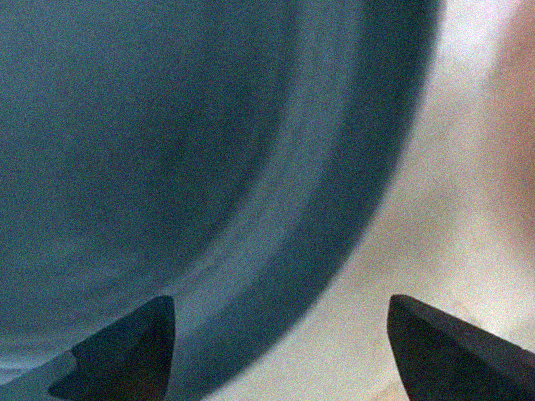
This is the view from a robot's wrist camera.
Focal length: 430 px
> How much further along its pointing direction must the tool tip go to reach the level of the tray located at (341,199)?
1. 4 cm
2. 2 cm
1
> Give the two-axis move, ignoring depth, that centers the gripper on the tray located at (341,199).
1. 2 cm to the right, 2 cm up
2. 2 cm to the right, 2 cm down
1
